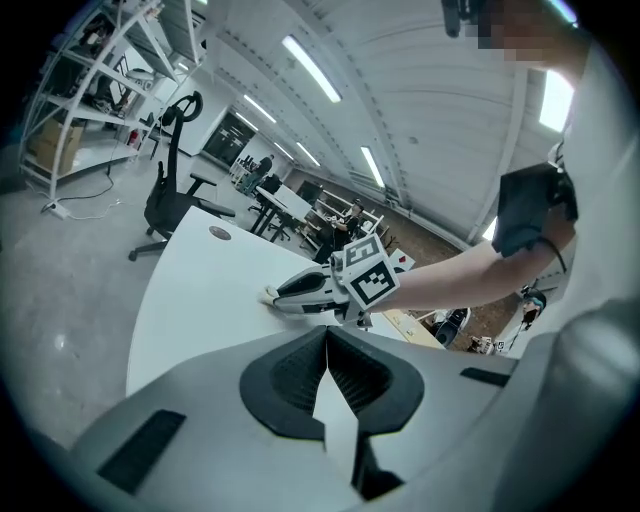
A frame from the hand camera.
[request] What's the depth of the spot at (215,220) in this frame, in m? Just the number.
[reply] 0.355
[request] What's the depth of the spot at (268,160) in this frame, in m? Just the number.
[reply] 4.389
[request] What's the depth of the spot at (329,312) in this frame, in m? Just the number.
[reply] 0.378
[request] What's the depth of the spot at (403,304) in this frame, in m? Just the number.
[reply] 0.228
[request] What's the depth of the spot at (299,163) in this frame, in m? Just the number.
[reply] 5.417
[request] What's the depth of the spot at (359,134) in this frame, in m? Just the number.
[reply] 2.712
